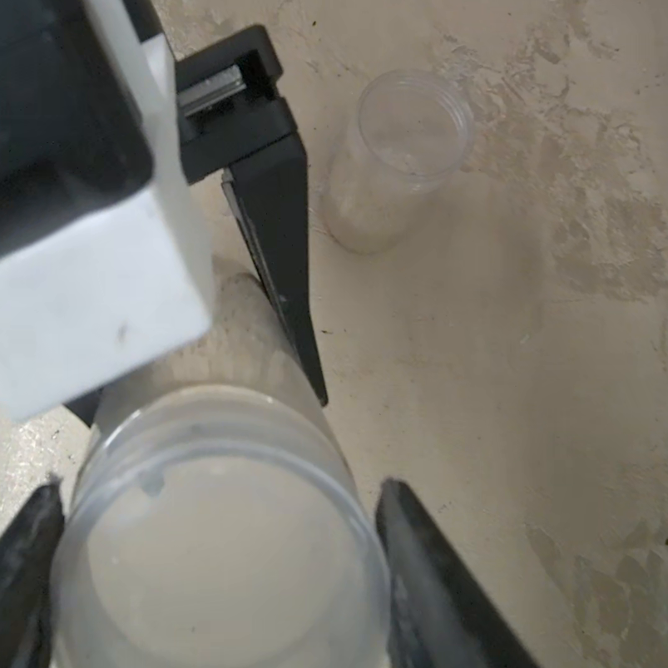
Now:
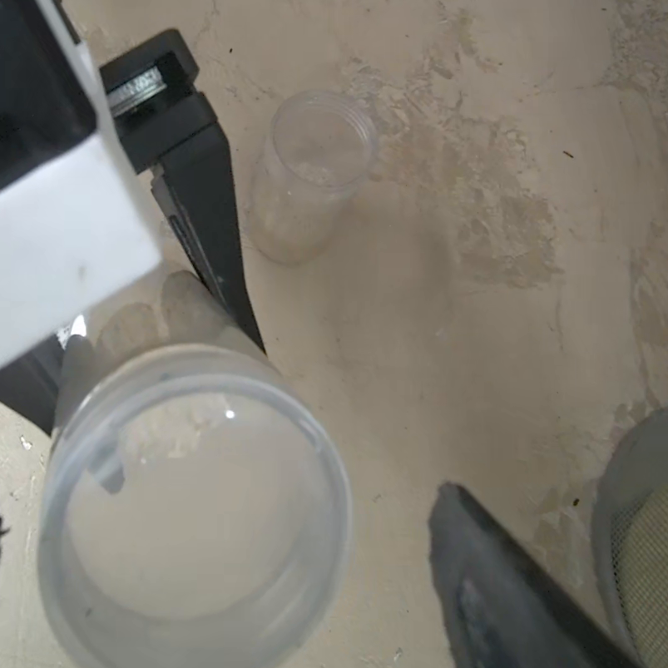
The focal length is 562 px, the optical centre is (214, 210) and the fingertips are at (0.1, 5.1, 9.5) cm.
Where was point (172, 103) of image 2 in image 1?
[251, 103]
